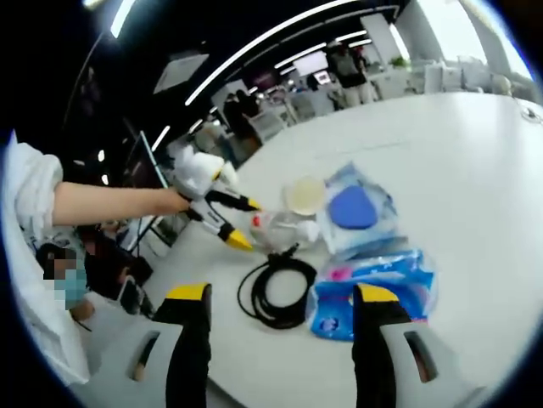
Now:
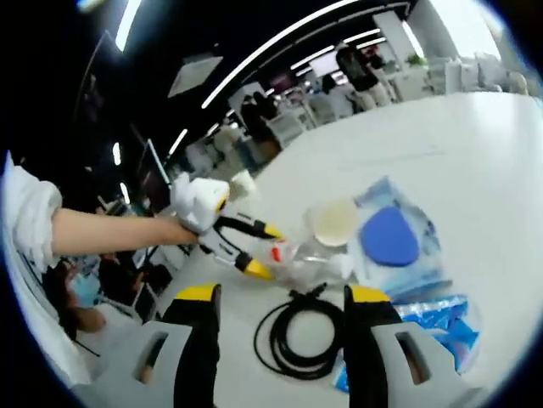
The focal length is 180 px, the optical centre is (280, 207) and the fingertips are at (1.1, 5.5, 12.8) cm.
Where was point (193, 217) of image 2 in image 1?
[193, 182]
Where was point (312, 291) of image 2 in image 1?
[287, 251]
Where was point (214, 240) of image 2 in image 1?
[204, 208]
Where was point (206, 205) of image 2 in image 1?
[206, 170]
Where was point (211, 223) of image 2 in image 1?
[205, 191]
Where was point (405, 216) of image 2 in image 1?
[367, 192]
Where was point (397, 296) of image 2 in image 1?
[356, 249]
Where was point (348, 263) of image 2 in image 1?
[314, 227]
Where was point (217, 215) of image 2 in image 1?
[211, 185]
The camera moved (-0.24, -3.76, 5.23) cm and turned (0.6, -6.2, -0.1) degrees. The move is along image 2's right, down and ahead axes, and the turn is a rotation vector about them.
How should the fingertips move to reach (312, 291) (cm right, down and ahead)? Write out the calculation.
Match in image 1: (287, 251)
Lens distortion: too large to triangulate
Depth by eye ≈ 20.8 cm
Right of the camera ≈ 4.1 cm
Down from the camera ≈ 10.7 cm
Offset = (right, down, depth) - fingertips = (4.1, 10.7, 20.8) - (1.1, 5.5, 12.8) = (3.0, 5.2, 8.0) cm
Would the fingertips close on that exact spot? no
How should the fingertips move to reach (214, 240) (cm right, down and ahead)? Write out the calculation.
Match in image 1: (204, 208)
Lens distortion: too large to triangulate
Depth by eye ≈ 26.3 cm
Right of the camera ≈ -10.3 cm
Down from the camera ≈ 5.2 cm
Offset = (right, down, depth) - fingertips = (-10.3, 5.2, 26.3) - (1.1, 5.5, 12.8) = (-11.4, -0.3, 13.5) cm
Would the fingertips close on that exact spot? no
